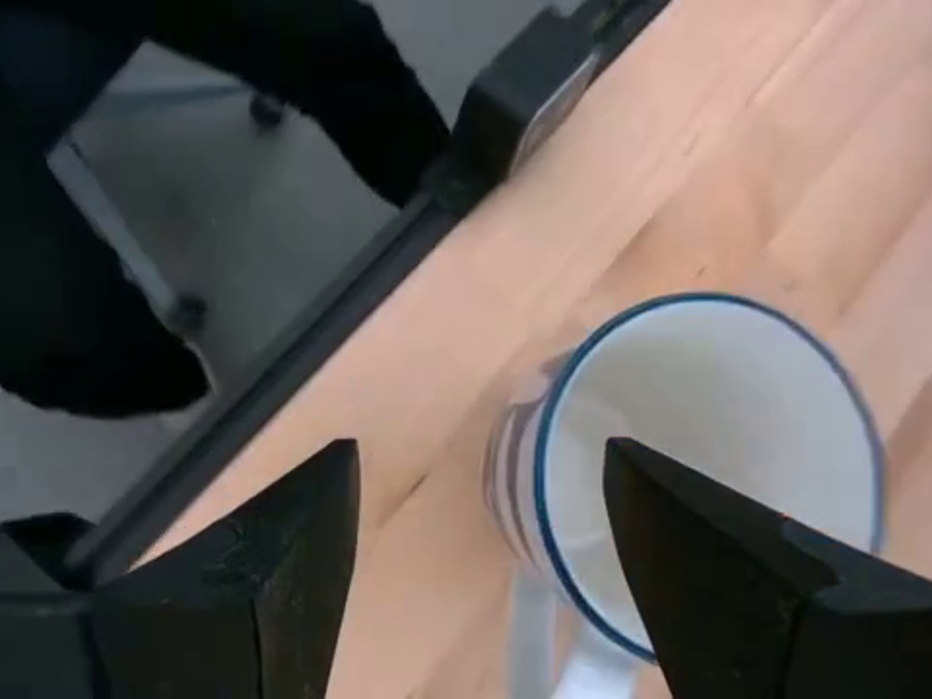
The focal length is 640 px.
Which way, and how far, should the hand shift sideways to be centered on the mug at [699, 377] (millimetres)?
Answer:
62 mm right
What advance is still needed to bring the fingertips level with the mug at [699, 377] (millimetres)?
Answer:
61 mm
